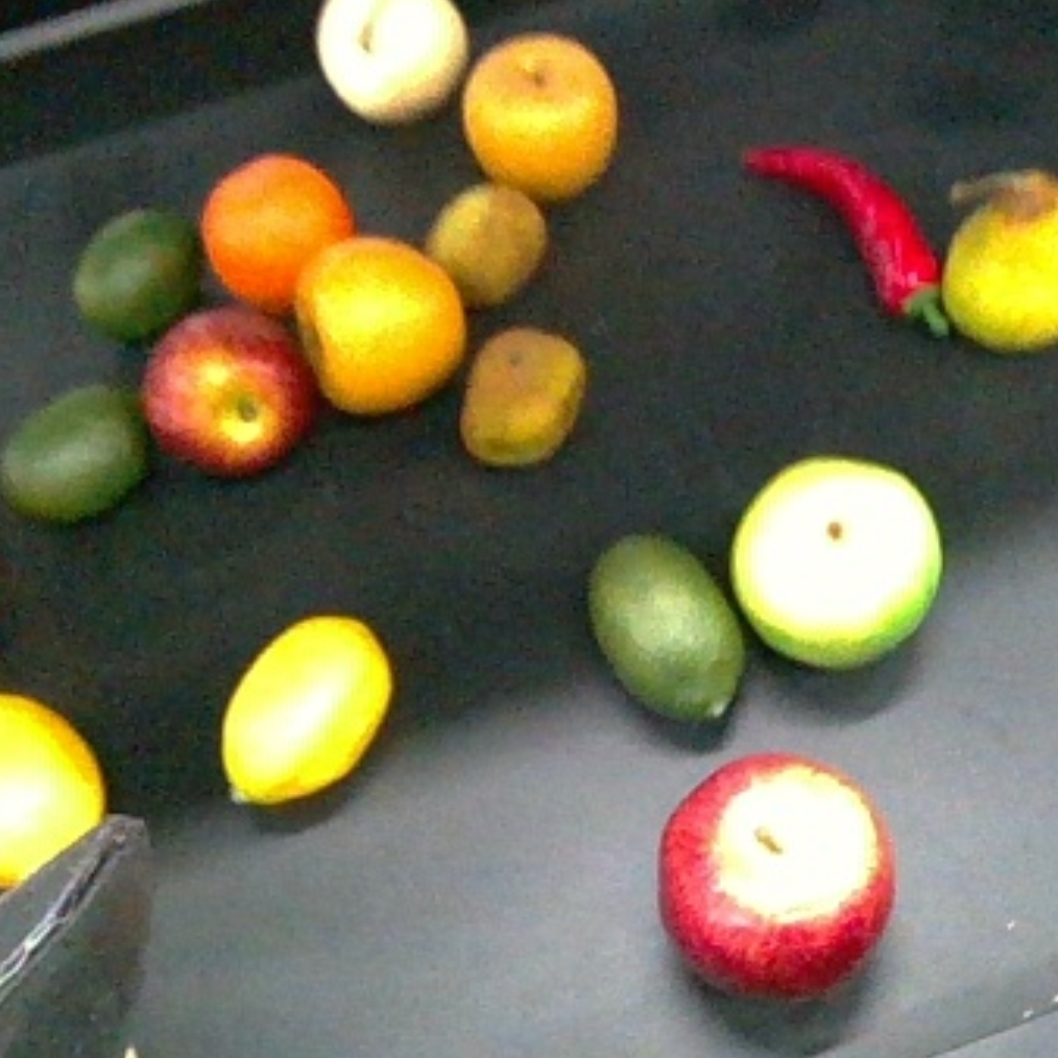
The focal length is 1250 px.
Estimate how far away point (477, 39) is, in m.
0.811
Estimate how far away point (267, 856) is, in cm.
51.5
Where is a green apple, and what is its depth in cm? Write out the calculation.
Pixel: (837, 561)
Opposite edges: (735, 538), (938, 589)
Apparent size = sqrt((938 - 735)**2 + (589 - 538)**2) = 209 px
Real size ~ 8.4 cm
Depth = focal length * real size / apparent size = 1250 * 8.4 / 209 = 50.2 cm
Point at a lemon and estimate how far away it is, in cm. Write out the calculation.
Pixel: (308, 708)
Opposite edges: (232, 786), (378, 640)
Apparent size = sqrt((378 - 232)**2 + (786 - 640)**2) = 206 px
Real size ~ 8.4 cm
Depth = focal length * real size / apparent size = 1250 * 8.4 / 206 = 51.0 cm
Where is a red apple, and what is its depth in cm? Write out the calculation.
Pixel: (777, 874)
Opposite edges: (776, 755), (776, 996)
Apparent size = 996 - 755 = 241 px
Real size ~ 8.2 cm
Depth = focal length * real size / apparent size = 1250 * 8.2 / 241 = 42.5 cm
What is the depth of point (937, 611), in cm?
53.4
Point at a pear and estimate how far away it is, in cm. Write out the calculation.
Pixel: (1022, 264)
Opposite edges: (1023, 170), (1023, 352)
Apparent size = 352 - 170 = 182 px
Real size ~ 8.8 cm
Depth = focal length * real size / apparent size = 1250 * 8.8 / 182 = 60.4 cm
